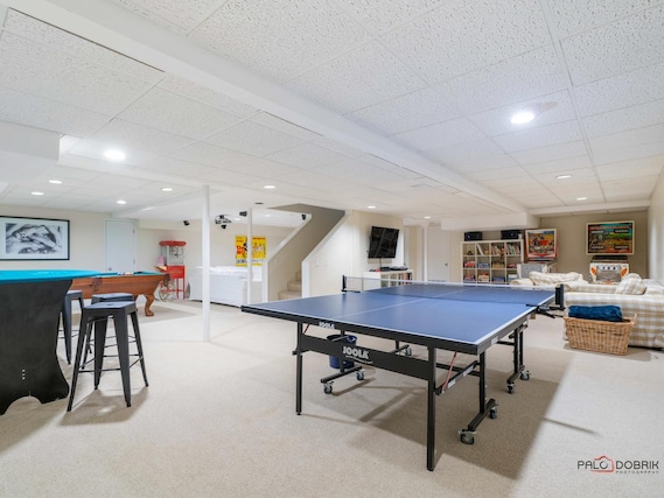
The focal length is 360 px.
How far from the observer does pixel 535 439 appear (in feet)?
7.42

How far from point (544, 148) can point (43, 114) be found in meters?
4.13

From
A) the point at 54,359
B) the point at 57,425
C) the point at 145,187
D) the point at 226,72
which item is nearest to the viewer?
the point at 226,72

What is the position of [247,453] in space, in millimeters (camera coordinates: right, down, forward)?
(-483, 1163, 2035)

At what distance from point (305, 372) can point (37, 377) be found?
215 centimetres

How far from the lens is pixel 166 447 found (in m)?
2.07

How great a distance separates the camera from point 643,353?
4.21m

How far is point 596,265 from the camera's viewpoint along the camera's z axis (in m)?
7.71

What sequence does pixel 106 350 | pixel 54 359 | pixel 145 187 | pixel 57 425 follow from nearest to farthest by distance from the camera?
pixel 57 425, pixel 54 359, pixel 106 350, pixel 145 187

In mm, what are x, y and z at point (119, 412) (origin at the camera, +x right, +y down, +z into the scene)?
(-1528, 1172, 2520)

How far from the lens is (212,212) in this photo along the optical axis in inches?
309

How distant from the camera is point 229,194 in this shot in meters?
5.46

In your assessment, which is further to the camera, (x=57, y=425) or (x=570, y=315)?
(x=570, y=315)

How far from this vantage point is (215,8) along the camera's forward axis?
1.48 m

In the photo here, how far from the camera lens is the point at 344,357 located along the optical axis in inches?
90.6

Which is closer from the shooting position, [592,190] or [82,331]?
[82,331]

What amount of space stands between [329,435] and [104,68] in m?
2.44

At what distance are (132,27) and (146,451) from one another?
2189 millimetres

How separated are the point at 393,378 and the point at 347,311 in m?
1.16

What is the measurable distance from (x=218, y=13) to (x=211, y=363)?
10.5 ft

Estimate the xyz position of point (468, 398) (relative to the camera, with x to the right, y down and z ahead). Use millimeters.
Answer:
(1067, 1175, 2890)

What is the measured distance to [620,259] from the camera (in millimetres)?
8119
